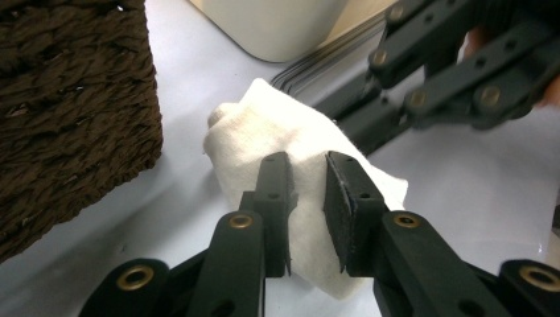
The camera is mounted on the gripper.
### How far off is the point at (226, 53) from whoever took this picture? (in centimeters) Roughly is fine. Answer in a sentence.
The point at (226, 53) is at a depth of 17 cm.

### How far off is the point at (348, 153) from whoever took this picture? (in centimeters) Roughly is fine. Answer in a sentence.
The point at (348, 153) is at a depth of 10 cm.

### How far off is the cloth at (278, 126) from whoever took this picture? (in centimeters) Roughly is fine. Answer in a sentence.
The cloth at (278, 126) is at a depth of 9 cm.

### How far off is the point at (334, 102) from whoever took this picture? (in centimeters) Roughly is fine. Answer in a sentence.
The point at (334, 102) is at a depth of 13 cm.

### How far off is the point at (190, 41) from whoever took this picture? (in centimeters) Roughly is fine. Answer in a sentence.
The point at (190, 41) is at a depth of 17 cm.

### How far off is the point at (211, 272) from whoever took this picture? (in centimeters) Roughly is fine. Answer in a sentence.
The point at (211, 272) is at a depth of 5 cm.

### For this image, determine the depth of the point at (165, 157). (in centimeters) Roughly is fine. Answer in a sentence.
The camera is separated from the point at (165, 157) by 13 cm.

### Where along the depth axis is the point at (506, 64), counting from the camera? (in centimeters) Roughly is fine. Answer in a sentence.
The range from the camera to the point at (506, 64) is 10 cm.

